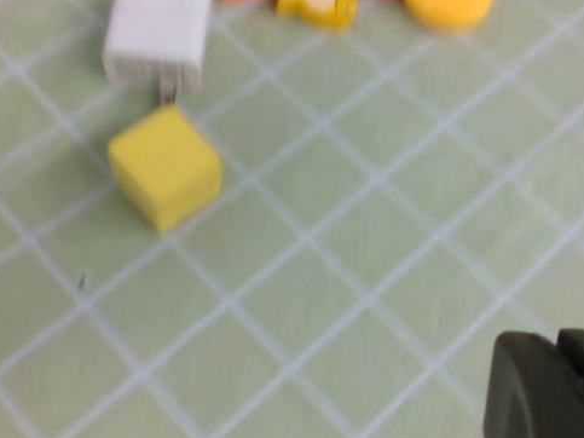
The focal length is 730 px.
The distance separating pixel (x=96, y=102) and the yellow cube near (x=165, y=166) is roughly 0.071 m.
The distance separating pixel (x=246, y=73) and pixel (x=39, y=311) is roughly 0.161 m.
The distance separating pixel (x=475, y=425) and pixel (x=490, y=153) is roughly 0.139 m.
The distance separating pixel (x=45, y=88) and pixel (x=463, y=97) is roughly 0.219 m.
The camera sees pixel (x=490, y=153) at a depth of 0.386 m.
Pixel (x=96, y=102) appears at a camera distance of 0.370 m.
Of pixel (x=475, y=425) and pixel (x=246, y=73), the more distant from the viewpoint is pixel (x=246, y=73).
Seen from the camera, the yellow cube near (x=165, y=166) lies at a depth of 0.326 m.
